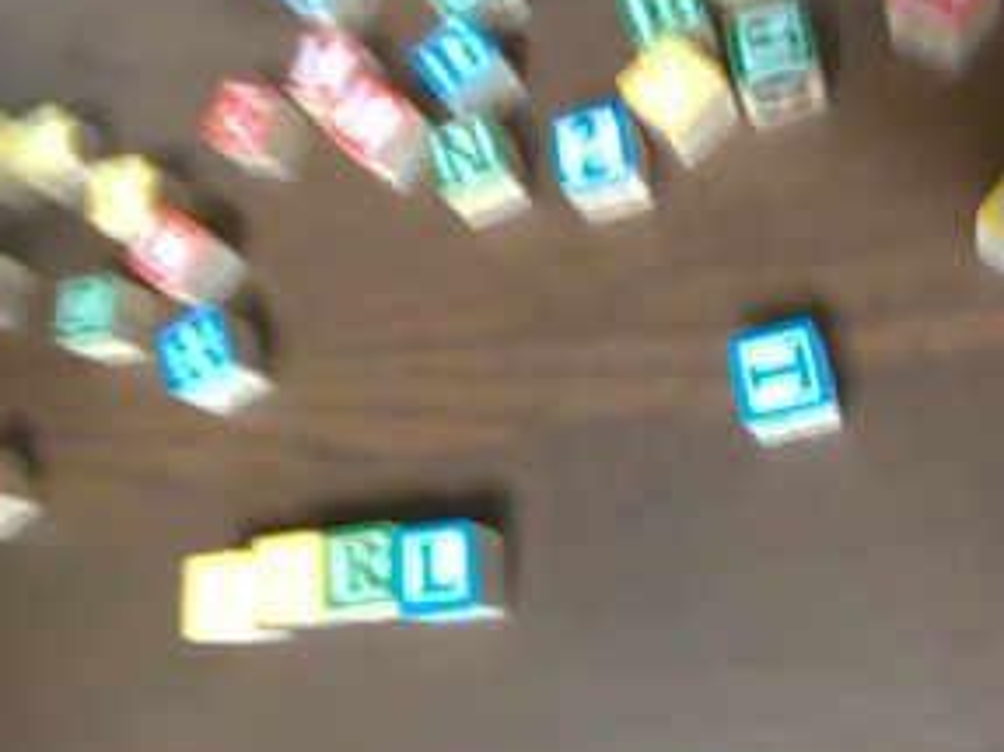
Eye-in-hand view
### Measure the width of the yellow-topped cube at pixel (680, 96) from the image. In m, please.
0.045 meters

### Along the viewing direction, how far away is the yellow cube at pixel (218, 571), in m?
0.432 meters

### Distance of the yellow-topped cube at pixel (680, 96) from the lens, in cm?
42.5 centimeters

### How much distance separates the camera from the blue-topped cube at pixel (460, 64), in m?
0.471 meters

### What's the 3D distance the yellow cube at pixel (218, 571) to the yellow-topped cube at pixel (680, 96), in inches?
9.9 inches

